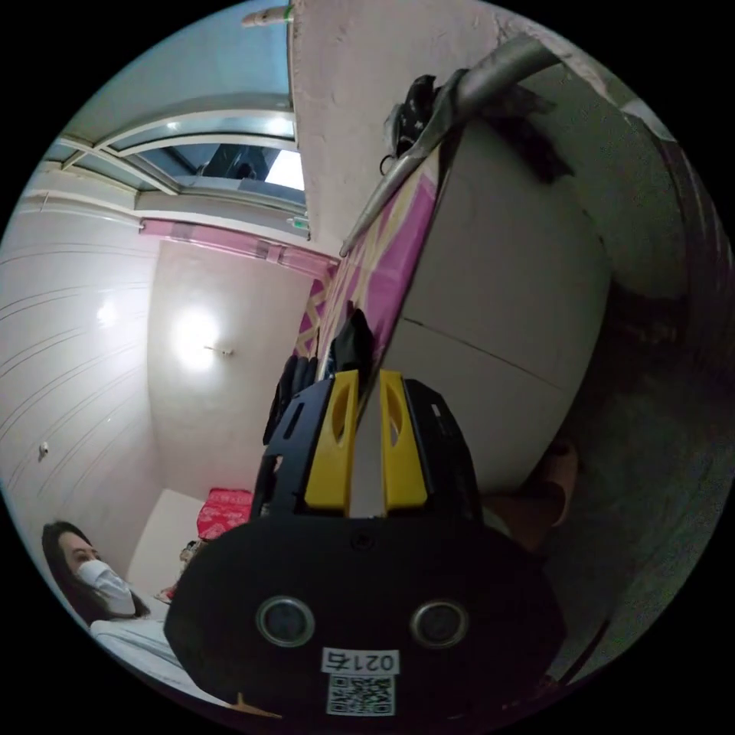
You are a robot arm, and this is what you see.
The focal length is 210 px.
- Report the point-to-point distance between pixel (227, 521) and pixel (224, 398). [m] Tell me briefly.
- ~1.94 metres
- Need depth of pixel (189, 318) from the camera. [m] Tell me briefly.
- Looks like 1.92 metres.
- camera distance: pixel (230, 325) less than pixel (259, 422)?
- Yes.
